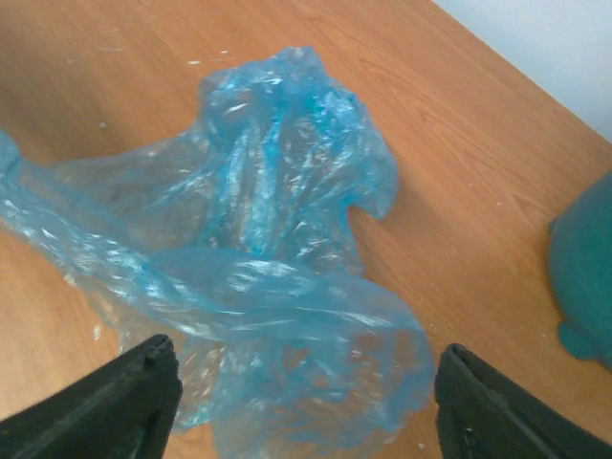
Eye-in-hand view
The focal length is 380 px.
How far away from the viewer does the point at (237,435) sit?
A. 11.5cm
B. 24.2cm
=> B.
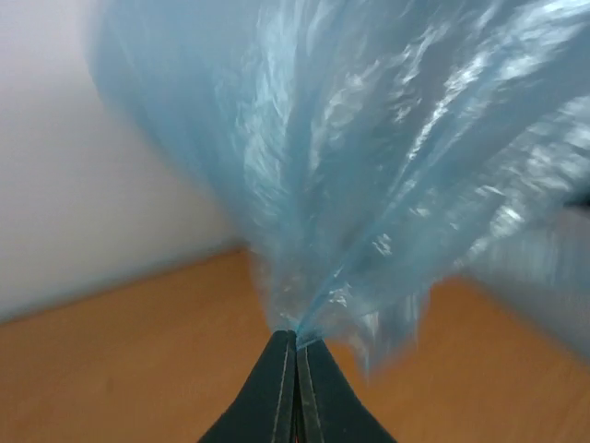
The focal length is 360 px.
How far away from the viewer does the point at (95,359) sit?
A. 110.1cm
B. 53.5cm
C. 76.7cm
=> B.
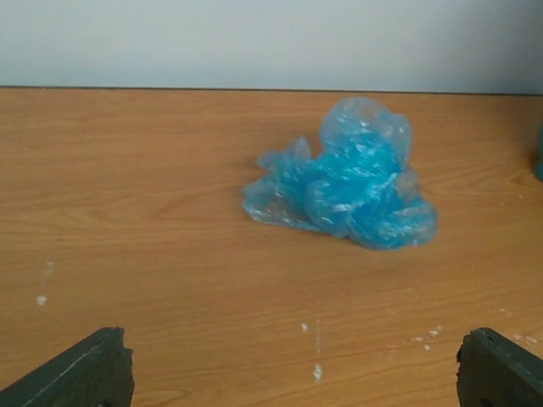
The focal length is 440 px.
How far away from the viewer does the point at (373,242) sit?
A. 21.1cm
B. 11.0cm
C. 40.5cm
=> C.
